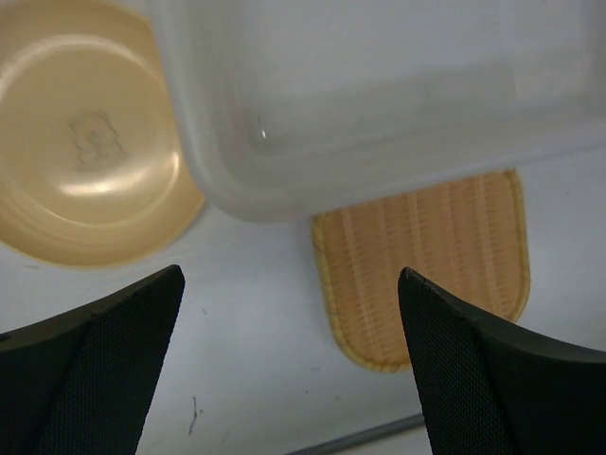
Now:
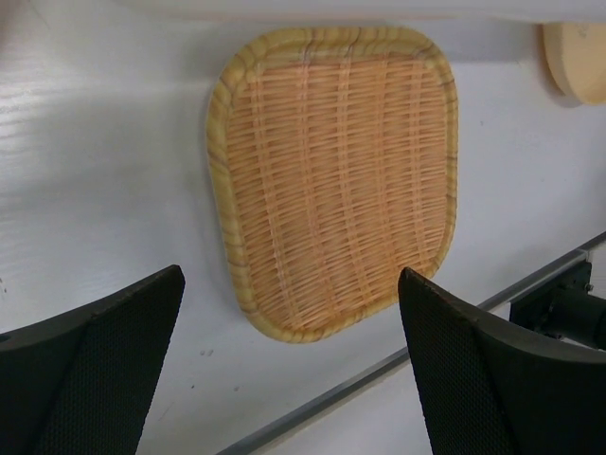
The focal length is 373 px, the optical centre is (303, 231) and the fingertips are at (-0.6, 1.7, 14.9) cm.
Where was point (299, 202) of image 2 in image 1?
[380, 270]
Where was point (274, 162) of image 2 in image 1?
[359, 245]
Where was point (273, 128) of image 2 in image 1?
[357, 223]
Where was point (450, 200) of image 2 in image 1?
[522, 267]
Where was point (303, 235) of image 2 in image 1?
[384, 293]
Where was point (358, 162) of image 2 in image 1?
[430, 239]
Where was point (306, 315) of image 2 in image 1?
[386, 351]
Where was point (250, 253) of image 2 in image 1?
[341, 306]
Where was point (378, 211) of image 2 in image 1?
[451, 275]
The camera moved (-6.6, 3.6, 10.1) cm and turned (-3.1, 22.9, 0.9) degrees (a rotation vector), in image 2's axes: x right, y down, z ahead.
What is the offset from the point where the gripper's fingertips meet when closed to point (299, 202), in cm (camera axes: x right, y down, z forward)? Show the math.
Match in image 1: (380, 270)
Lens distortion: small
Corrected for the turn = (380, 270) rotated by (3.1, -22.9, -0.9) degrees = (229, 249)
Disparity in x = 229 − 299 = -70 px
Pixels from centre = 229 − 303 = -74 px
Depth = (focal length × move right − pixels from centre × move ahead) / disparity = (373 × (-6.6) − (-74) × 10.1) / (-70) = (-2461.8 − (-747.4)) / (-70) = -1714.4 / (-70) = 24.5 cm
Right of the camera = (x − centre x) × depth / focal length = (299 − 303) × 24.5 / 373 = -0.3 cm
Down from the camera = (y − centre y) × depth / focal length = (202 − 231) × 24.5 / 373 = -1.9 cm
Offset = (right, down, depth) − fingertips = (-0.3, -1.9, 24.5) − (-0.6, 1.7, 14.9) = (0.3, -3.6, 9.6) cm
Between the fingers? no
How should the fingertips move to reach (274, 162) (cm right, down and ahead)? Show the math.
Match in image 1: (359, 245)
Lens distortion: small
Corrected for the turn = (359, 245) rotated by (3.1, -22.9, -0.9) degrees = (208, 225)
Disparity in x = 208 − 274 = -66 px
Pixels from centre = 208 − 303 = -95 px
Depth = (focal length × move right − pixels from centre × move ahead) / disparity = (373 × (-6.6) − (-95) × 10.1) / (-66) = (-2461.8 − (-959.5)) / (-66) = -1502.3 / (-66) = 22.8 cm
Right of the camera = (x − centre x) × depth / focal length = (274 − 303) × 22.8 / 373 = -1.8 cm
Down from the camera = (y − centre y) × depth / focal length = (162 − 231) × 22.8 / 373 = -4.2 cm
Offset = (right, down, depth) − fingertips = (-1.8, -4.2, 22.8) − (-0.6, 1.7, 14.9) = (-1.2, -5.9, 7.9) cm
Between the fingers? no
